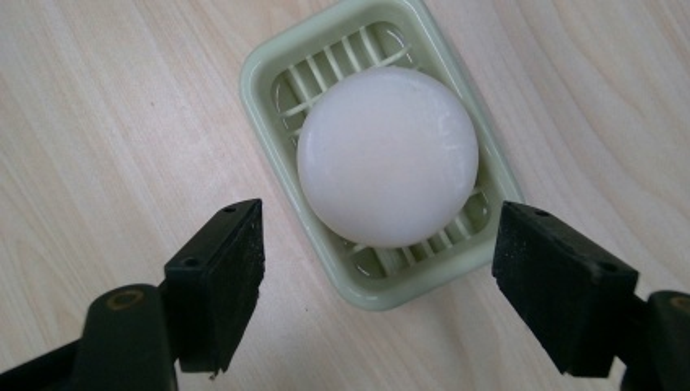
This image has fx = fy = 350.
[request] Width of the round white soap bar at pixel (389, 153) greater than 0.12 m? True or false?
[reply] False
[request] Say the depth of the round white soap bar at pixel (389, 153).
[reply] Approximately 120 mm
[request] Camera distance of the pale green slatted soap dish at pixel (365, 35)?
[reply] Approximately 152 mm
